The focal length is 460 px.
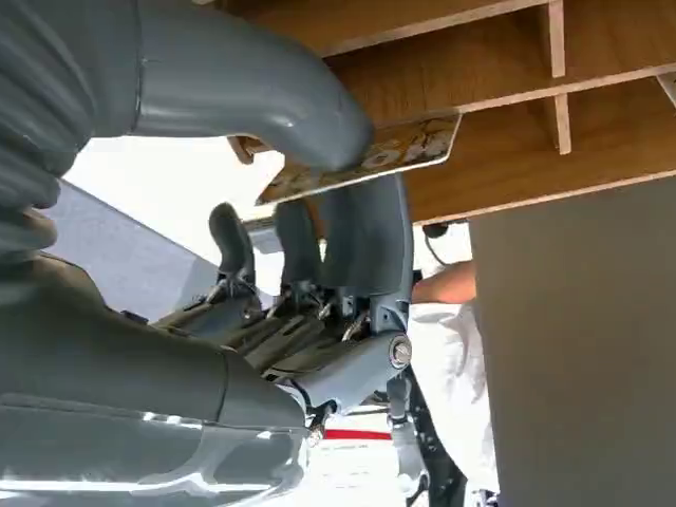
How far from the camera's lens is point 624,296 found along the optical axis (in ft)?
0.79

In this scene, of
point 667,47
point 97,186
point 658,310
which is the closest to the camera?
point 667,47

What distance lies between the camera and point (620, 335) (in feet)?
0.75

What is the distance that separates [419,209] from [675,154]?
8.2cm

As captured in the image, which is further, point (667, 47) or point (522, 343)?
point (522, 343)

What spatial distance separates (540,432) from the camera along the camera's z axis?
0.714 feet

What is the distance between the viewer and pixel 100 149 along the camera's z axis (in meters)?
0.35

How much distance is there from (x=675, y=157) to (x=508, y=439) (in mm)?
153

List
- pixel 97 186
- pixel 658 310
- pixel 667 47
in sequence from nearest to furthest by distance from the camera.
1. pixel 667 47
2. pixel 658 310
3. pixel 97 186

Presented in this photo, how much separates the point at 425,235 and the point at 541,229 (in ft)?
0.64

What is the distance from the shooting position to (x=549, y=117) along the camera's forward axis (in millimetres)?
150

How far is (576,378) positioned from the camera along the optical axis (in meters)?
0.23

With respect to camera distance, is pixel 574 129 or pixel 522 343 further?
pixel 522 343

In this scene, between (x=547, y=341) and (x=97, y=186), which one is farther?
(x=97, y=186)

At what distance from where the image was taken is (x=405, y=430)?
5.865 feet

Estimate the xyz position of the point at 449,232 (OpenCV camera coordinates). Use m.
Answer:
(0.115, -0.021, 0.465)

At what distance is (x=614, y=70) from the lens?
0.411 ft

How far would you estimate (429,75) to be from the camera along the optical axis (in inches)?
5.77

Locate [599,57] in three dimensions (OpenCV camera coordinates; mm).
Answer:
(77, -58, 129)

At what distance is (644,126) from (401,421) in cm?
182.0

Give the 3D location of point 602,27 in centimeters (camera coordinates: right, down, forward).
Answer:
(8.1, -6.9, 13.4)

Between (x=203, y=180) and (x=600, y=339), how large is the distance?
0.31 meters

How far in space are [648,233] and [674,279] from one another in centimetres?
3.2
